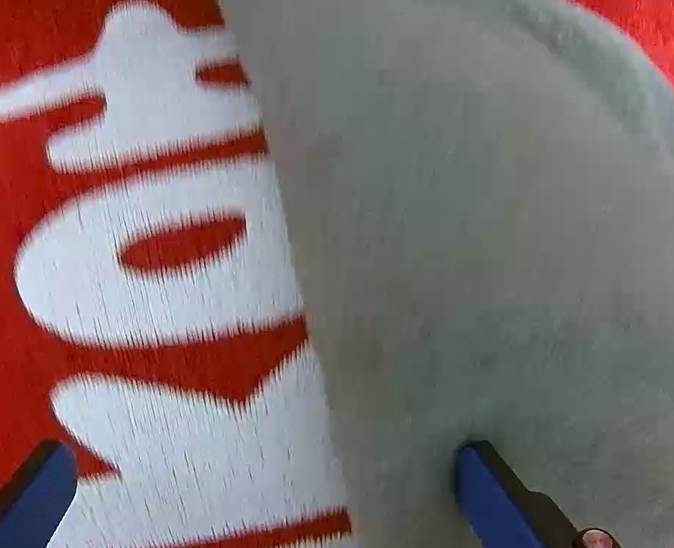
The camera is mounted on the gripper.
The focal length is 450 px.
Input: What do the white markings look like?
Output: Large, bold lettering
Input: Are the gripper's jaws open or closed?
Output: The gripper's jaws are open.
Input: Would you say the small grey cloth located at x=494, y=252 is behind the surface at x=449, y=538, depth-wise, from the camera's view? Yes or no?
Output: yes
Input: What is the depth value of the surface at x=473, y=358 in m? A rough figure will do. Leave out the unit.
Output: 0.13
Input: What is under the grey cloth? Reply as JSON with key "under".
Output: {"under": "red fabric"}
